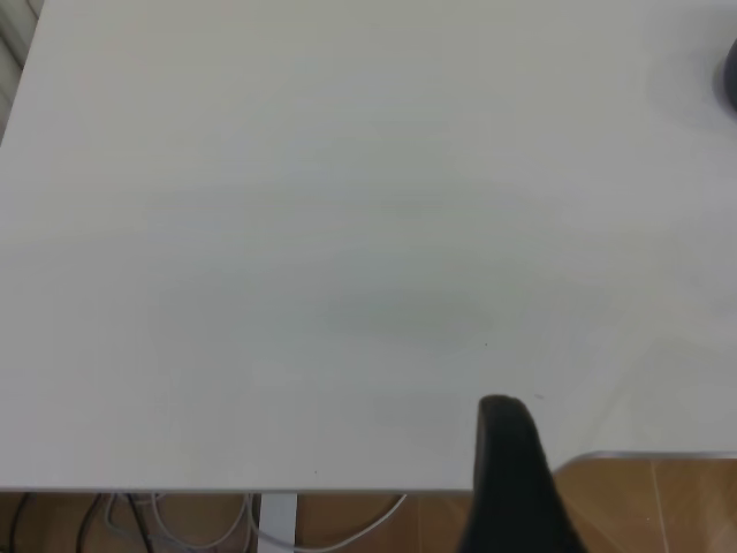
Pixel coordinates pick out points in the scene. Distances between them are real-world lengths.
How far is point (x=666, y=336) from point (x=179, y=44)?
Point (x=666, y=336) and point (x=179, y=44) are 0.466 m apart.

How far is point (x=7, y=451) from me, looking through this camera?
From the viewpoint of this photo, point (x=7, y=451) is 0.468 m away.

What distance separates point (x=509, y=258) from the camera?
In camera coordinates, point (x=509, y=258) has a depth of 0.522 m.

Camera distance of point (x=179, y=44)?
The distance between the lens and point (x=179, y=44) is 0.623 m.

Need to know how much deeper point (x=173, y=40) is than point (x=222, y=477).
Point (x=173, y=40) is farther from the camera than point (x=222, y=477) by 0.171 m.

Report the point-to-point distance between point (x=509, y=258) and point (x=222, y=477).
The direct distance between point (x=509, y=258) and point (x=222, y=477) works out to 0.252 m.

